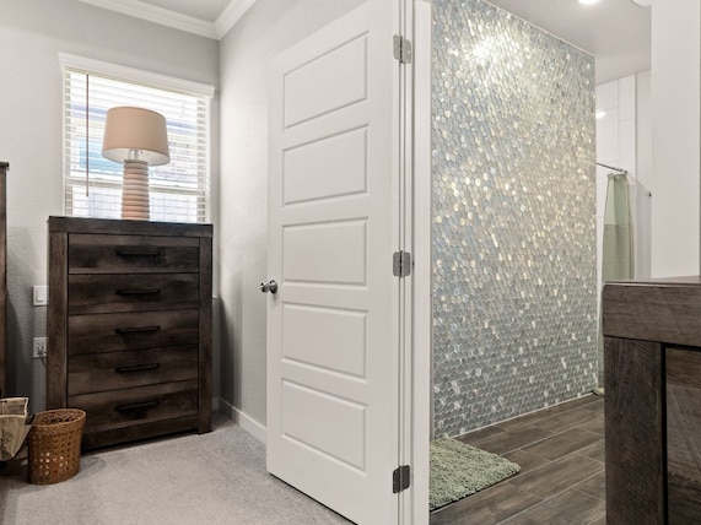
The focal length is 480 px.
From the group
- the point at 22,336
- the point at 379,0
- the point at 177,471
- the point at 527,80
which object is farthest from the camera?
the point at 527,80

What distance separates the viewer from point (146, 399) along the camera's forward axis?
8.69 feet

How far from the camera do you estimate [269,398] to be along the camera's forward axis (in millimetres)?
2319

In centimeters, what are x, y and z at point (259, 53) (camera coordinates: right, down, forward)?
(-55, -126, 285)

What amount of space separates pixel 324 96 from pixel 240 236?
133 cm

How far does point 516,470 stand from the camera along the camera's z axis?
233 cm

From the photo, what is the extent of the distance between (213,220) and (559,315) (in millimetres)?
2602

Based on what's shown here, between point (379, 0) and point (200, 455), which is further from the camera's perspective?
point (200, 455)

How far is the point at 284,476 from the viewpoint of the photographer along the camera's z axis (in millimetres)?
2189

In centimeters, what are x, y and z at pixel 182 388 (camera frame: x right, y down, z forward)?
(-98, 73, 276)

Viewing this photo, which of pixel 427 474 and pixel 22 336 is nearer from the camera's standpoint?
pixel 427 474

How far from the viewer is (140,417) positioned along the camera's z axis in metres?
2.63

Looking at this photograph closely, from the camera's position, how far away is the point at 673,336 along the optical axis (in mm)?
541

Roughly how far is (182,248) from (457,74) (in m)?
1.92

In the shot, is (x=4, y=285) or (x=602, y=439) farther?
(x=602, y=439)

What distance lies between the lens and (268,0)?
109 inches

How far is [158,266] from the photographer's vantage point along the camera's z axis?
271 cm

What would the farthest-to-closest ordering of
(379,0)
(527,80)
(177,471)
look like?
(527,80) > (177,471) > (379,0)

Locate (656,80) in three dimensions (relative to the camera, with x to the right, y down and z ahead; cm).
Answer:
(68, -41, 107)

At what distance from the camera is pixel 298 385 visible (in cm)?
213

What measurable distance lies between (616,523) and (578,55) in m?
3.88

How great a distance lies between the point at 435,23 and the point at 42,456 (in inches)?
117

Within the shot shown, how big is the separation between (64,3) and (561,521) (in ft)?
12.4
